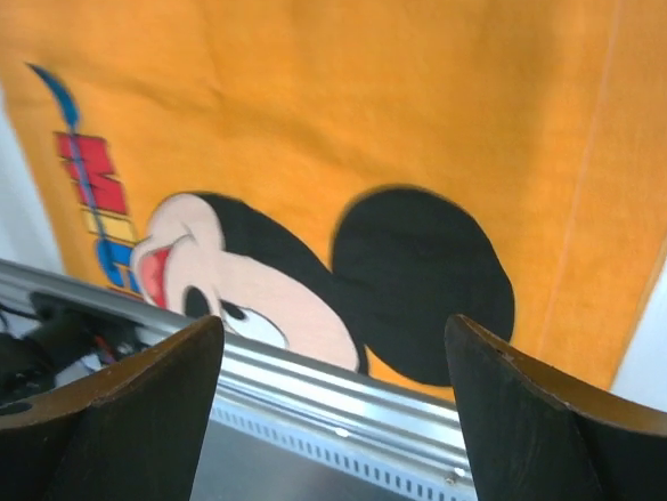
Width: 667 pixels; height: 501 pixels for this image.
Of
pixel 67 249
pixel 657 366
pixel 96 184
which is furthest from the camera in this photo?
pixel 67 249

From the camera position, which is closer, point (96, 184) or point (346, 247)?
point (346, 247)

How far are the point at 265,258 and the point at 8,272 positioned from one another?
0.458 meters

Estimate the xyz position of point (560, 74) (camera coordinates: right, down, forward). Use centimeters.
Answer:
(11.4, -8.8, 22.2)

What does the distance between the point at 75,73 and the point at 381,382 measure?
0.371 metres

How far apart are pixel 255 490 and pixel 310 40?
1.739ft

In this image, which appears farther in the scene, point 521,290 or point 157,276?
point 157,276

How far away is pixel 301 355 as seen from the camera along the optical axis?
41.3cm

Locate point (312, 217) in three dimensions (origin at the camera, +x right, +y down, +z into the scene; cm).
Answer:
(-1.5, -2.4, 33.3)

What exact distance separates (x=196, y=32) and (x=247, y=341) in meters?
0.273

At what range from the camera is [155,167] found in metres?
0.390

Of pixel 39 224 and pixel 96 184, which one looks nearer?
pixel 96 184

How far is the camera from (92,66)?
37.2cm

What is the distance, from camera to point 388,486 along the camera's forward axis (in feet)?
1.425

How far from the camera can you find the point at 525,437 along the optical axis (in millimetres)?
85

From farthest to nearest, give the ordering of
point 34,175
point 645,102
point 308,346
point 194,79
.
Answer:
point 34,175 → point 308,346 → point 194,79 → point 645,102

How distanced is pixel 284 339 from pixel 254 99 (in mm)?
212

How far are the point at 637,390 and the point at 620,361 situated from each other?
0.025 metres

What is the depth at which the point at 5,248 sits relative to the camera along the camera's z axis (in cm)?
60.0

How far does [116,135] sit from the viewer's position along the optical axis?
395mm

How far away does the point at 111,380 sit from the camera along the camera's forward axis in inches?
3.51

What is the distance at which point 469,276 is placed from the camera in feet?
0.966

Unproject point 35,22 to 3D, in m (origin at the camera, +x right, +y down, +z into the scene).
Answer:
(-0.249, -0.191, 0.381)
